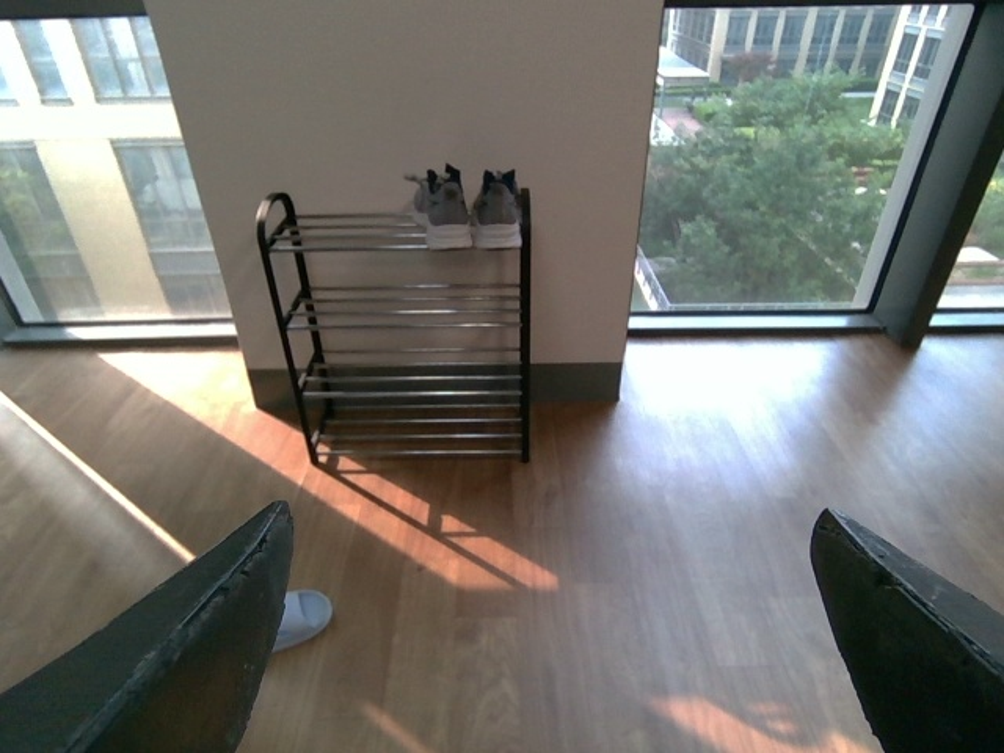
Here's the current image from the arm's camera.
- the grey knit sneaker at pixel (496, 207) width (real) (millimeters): 72
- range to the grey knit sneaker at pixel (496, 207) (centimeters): 101
